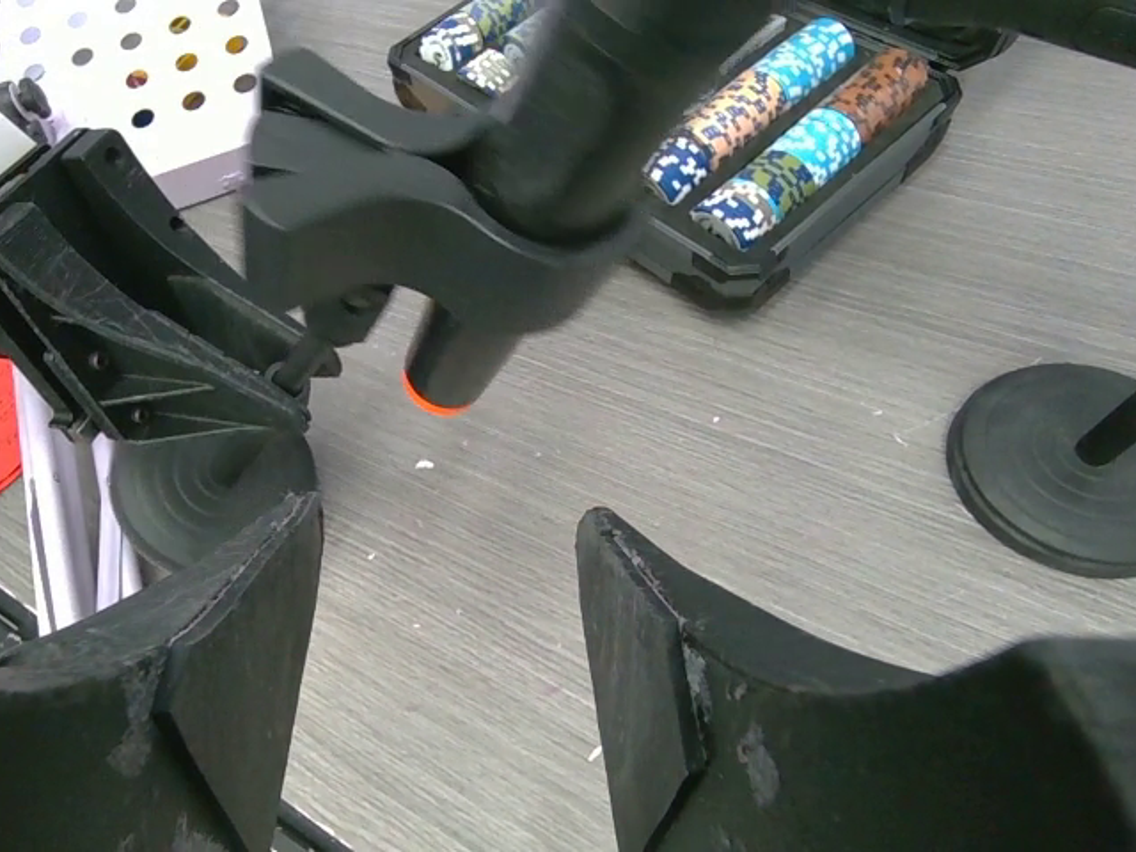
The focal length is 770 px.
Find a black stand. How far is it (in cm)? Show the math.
Location: (1074, 442)
Opposite edges: (1070, 364), (1122, 578)
Apparent span = sqrt((1122 - 1070)^2 + (578 - 364)^2) = 220 px
Real span: about 11.2 cm
Distance = focal length * real span / apparent span = 770 * 11.2 / 220 = 39.2 cm
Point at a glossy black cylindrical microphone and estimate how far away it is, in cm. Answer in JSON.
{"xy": [625, 57], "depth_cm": 18.4}
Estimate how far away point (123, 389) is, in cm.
29.4
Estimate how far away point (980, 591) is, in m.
0.370
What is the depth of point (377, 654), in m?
0.410
